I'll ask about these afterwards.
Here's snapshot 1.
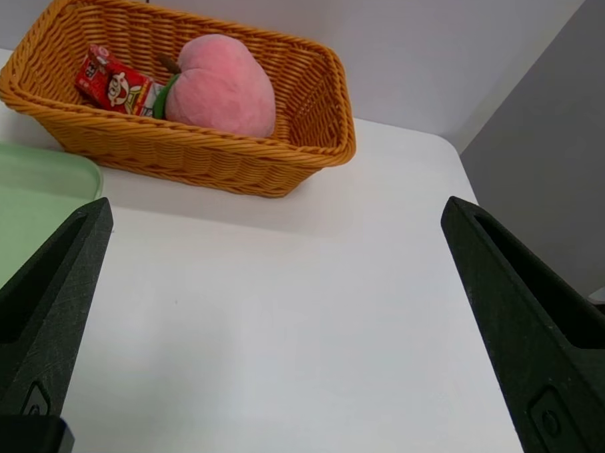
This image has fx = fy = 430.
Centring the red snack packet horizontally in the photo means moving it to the right.
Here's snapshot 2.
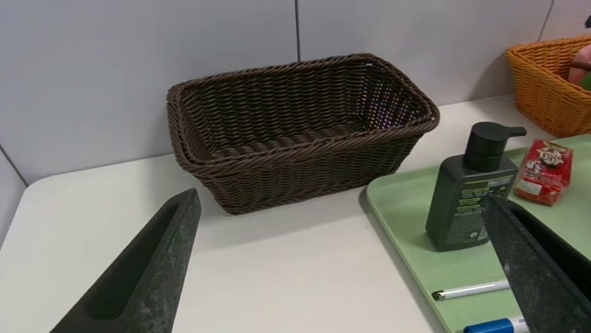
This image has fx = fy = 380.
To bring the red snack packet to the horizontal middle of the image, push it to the left.
